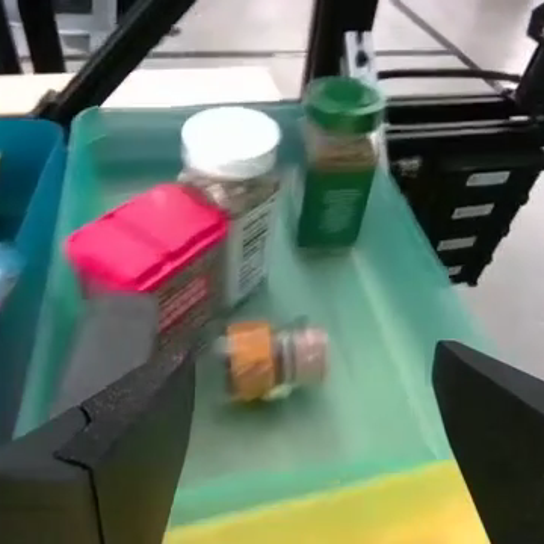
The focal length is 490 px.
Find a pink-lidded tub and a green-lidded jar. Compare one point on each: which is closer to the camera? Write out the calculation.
Pink-lidded tub: at (147, 248), depth ≈ 21.1 cm
Green-lidded jar: at (336, 163), depth ≈ 27.7 cm
Compare the depths: 21.1 < 27.7
Closer to the camera: pink-lidded tub
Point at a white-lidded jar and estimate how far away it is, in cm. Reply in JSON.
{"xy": [231, 180], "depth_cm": 23.0}
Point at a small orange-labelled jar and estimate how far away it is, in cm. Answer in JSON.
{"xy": [275, 360], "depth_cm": 23.6}
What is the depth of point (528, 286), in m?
1.455
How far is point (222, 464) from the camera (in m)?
0.229
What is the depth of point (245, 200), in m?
0.239
